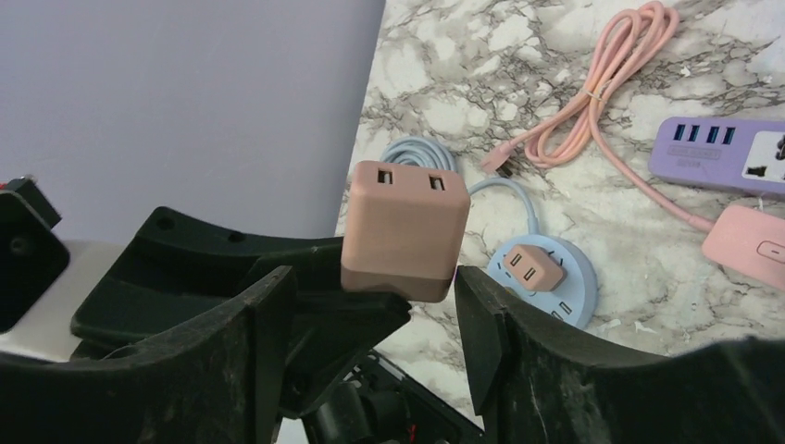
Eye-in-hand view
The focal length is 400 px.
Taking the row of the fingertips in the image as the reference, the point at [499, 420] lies below it.
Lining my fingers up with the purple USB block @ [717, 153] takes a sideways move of 24.8 cm right.
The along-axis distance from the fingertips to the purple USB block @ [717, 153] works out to 14.5 cm.
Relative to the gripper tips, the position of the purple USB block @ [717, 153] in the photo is higher.
